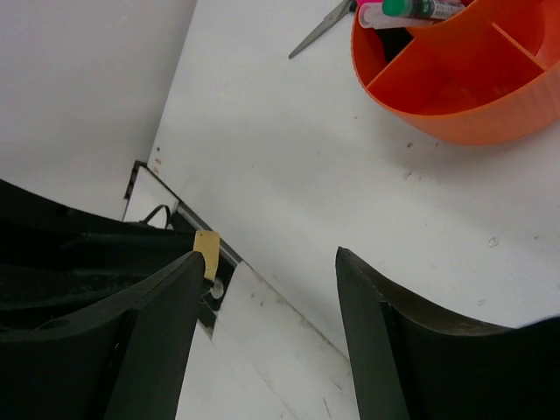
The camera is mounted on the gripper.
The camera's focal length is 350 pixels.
The approach-axis offset between the TCP and the scissors at pixel (329, 19) is 340 mm.
The approach-axis offset between the TCP and the orange organizer at pixel (475, 79) is 135 mm.
With respect to the gripper tips, the lateral displacement of the scissors at pixel (329, 19) is 62 mm to the right.
The lateral move that lines the hand up with the orange organizer at pixel (475, 79) is 137 mm to the right.
